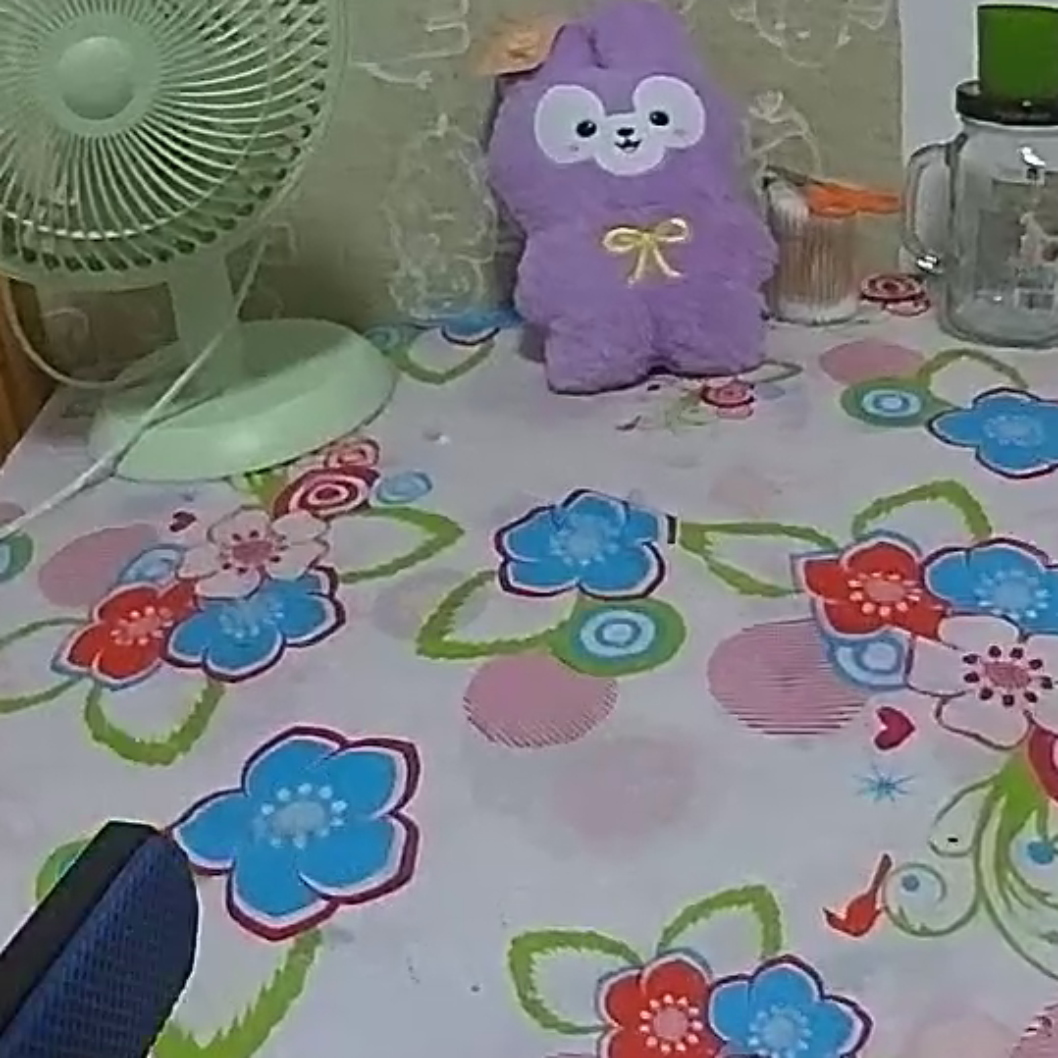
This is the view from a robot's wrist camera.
After rotating the picture half a turn, is the purple plush toy on the left or right of the green desk fan?
left
Scanning the picture left to right like English text, which would you reach first, the green lid or the purple plush toy?
the purple plush toy
If the camera photo were rotated 360 degrees, which side of the green lid would the green desk fan appear on: left or right?
left
